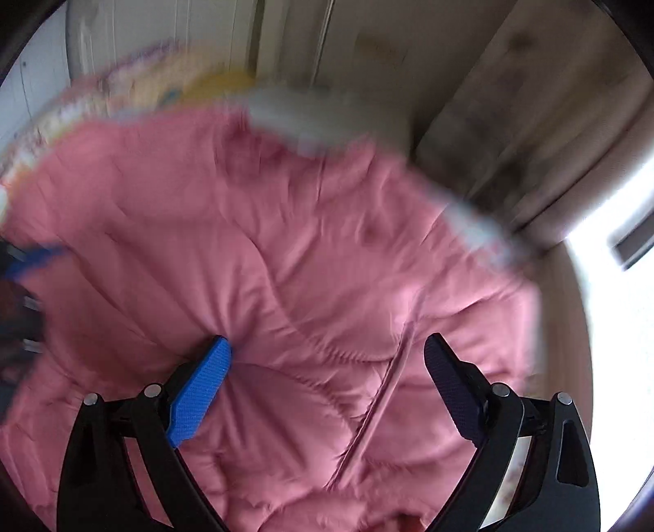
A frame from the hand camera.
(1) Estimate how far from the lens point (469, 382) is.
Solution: The depth is 2.9 inches.
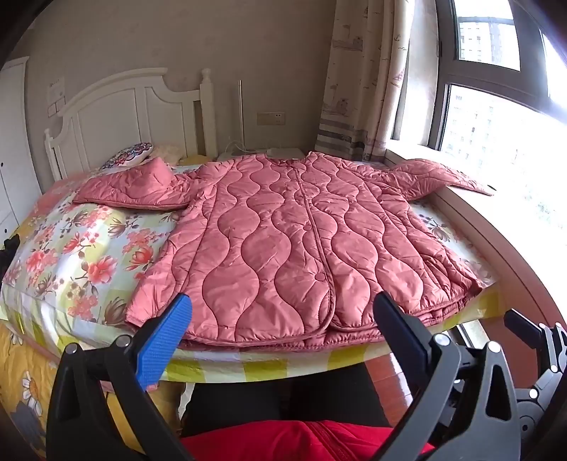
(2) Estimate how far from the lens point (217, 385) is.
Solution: The depth is 12.2 inches.
